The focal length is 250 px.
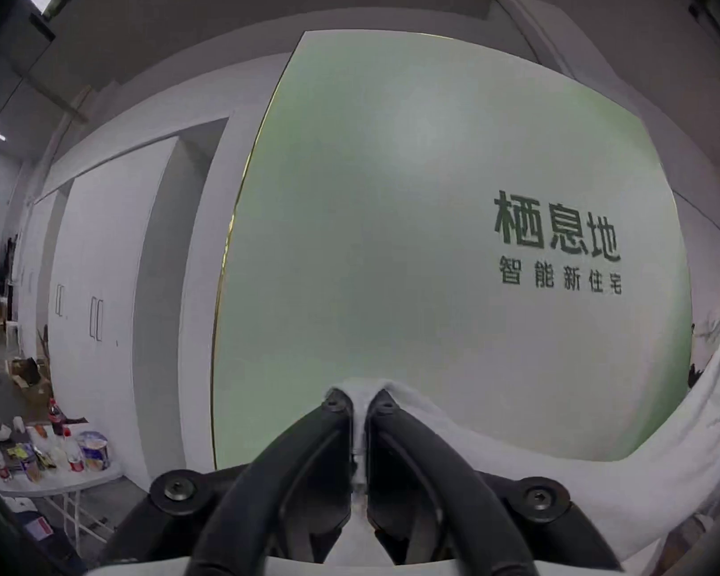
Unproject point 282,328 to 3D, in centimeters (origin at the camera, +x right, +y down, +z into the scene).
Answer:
(-10.7, 5.7, 34.0)

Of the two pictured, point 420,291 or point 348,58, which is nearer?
point 420,291

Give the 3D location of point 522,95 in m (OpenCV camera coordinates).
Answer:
(0.363, -0.426, 0.376)

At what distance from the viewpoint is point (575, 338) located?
310 mm

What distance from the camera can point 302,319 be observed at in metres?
0.340

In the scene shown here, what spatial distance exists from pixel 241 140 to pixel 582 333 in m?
1.391

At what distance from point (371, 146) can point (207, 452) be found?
118.7 centimetres

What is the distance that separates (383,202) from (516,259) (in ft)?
0.726

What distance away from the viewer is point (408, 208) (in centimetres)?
35.4

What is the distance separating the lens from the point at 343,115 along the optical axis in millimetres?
381

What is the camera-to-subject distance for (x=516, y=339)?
1.049 feet

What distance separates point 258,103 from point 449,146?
1209mm

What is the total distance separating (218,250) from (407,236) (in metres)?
0.838

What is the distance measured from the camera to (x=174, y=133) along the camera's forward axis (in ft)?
3.560

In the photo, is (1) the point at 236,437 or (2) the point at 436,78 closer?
(1) the point at 236,437

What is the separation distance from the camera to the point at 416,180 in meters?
0.360

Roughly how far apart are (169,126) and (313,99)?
1.512 meters

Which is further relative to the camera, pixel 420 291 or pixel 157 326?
pixel 157 326

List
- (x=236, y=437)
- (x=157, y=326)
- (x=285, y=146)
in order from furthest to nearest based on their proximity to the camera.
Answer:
(x=157, y=326), (x=285, y=146), (x=236, y=437)

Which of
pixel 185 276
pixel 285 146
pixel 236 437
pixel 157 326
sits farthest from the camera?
pixel 157 326

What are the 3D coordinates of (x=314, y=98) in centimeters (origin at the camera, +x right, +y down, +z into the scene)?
(-8.8, -36.0, 38.9)

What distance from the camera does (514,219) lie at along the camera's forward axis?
344mm

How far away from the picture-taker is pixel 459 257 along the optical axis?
341 millimetres
